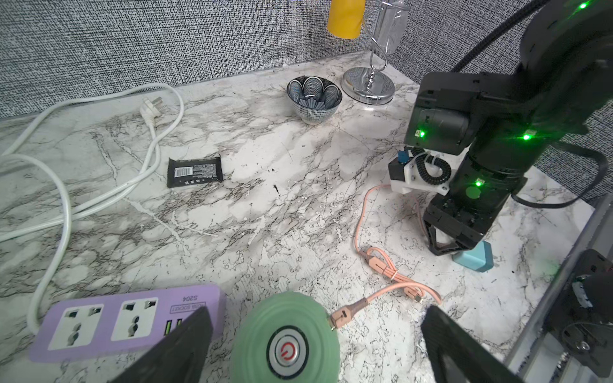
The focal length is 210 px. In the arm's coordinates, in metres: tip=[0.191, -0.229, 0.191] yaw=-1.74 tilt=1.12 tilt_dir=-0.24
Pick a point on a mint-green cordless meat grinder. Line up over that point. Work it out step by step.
Mint-green cordless meat grinder: at (285, 341)
Where the gripper would land: (298, 335)
Error right in the picture ≈ -0.010 m
Error up in the picture ≈ -0.004 m
Picture right, in the arm's axes = (cos(yaw), sin(yaw)) = (cos(-1.74), sin(-1.74)) = (-0.168, -0.986)
Picture up, in the arm's axes = (-sin(yaw), cos(yaw)) = (0.986, -0.168)
Move = error right × picture right + error up × picture up = -0.010 × (-0.168, -0.986) + (-0.004) × (0.986, -0.168) = (-0.002, 0.011) m
New position = tip + move = (0.191, -0.229) + (-0.002, 0.011) = (0.189, -0.218) m
Length of the move = √((-0.002)² + 0.011²) = 0.011 m
Lined up already (within 0.02 m)? 0.011 < 0.02, so yes
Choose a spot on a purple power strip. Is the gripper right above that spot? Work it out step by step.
Purple power strip: at (109, 325)
Where the gripper would land: (298, 335)
Error right in the picture ≈ -0.175 m
Error up in the picture ≈ 0.013 m
Picture right, in the arm's axes = (cos(yaw), sin(yaw)) = (cos(-1.74), sin(-1.74)) = (-0.168, -0.986)
Picture up, in the arm's axes = (-sin(yaw), cos(yaw)) = (0.986, -0.168)
Move = error right × picture right + error up × picture up = -0.175 × (-0.168, -0.986) + 0.013 × (0.986, -0.168) = (0.042, 0.170) m
New position = tip + move = (0.191, -0.229) + (0.042, 0.170) = (0.233, -0.059) m
Length of the move = √(0.042² + 0.170²) = 0.175 m
Lined up (within 0.02 m)? 0.175 ≥ 0.02, so no
